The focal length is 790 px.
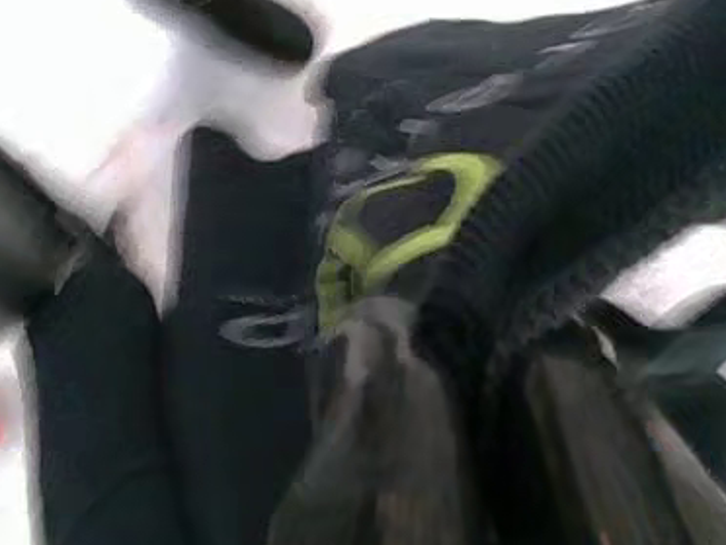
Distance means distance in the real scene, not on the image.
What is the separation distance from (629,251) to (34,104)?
782 millimetres

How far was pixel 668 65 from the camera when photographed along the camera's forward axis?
0.259 ft

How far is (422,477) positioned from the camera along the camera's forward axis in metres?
0.06

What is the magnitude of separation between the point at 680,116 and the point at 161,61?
75.4 cm

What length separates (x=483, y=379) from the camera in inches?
2.89

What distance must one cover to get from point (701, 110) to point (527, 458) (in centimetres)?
3.7

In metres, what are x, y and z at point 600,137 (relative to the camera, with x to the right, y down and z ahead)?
(0.023, -0.013, 0.078)

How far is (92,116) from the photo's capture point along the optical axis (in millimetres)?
762

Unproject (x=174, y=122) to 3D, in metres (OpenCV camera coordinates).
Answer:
(-0.185, -0.147, 0.770)

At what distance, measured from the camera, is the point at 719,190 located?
0.07 metres

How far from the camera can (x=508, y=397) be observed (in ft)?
0.23

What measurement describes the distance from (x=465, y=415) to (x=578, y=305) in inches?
0.67

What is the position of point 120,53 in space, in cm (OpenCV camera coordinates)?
(-23.8, -21.4, 76.7)

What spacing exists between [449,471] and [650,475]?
0.02 metres

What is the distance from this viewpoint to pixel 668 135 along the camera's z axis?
76 millimetres

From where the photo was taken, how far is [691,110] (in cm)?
7.6

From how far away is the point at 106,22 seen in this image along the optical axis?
0.77 meters

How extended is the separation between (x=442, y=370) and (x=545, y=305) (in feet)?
0.04
